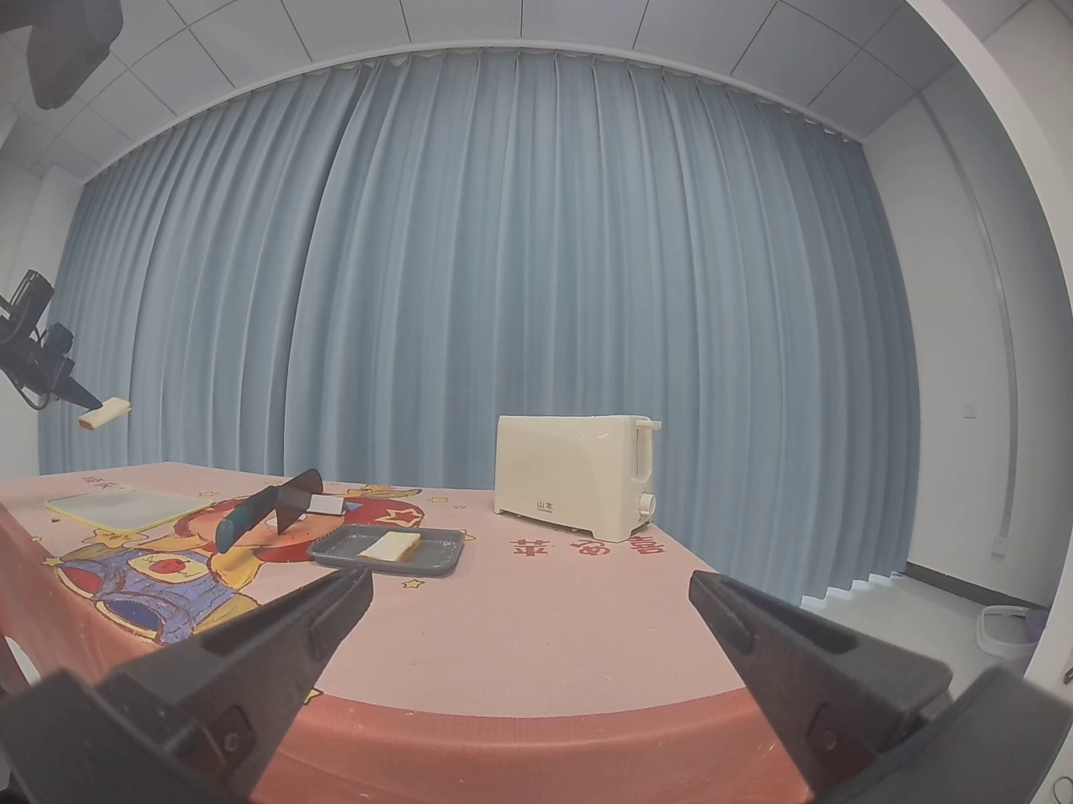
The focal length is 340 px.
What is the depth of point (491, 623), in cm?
22.9
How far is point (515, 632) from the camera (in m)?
0.219
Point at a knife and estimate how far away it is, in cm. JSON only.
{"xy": [292, 497], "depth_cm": 38.9}
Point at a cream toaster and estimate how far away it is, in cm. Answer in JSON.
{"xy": [579, 472], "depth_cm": 44.0}
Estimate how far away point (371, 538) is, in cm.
38.2
